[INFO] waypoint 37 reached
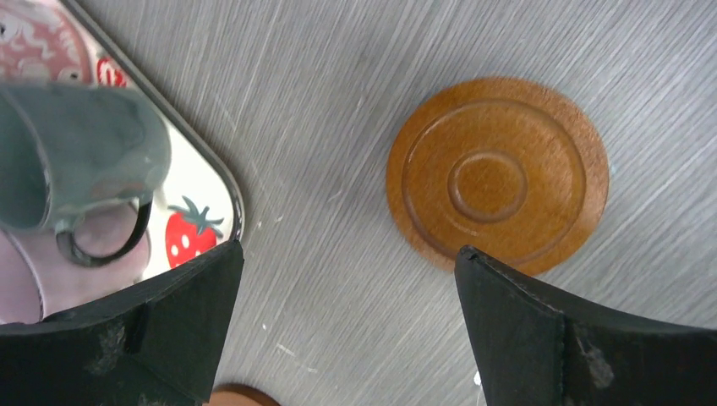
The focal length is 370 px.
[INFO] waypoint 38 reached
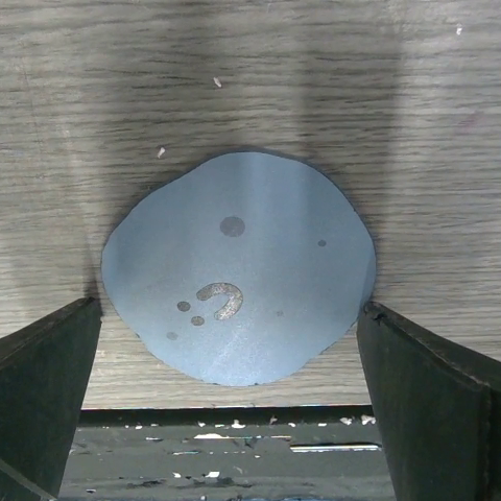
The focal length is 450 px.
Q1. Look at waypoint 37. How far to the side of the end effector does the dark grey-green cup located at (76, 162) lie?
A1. left: 15.3 centimeters

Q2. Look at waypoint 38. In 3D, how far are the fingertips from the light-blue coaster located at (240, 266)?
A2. roughly 2.0 centimeters

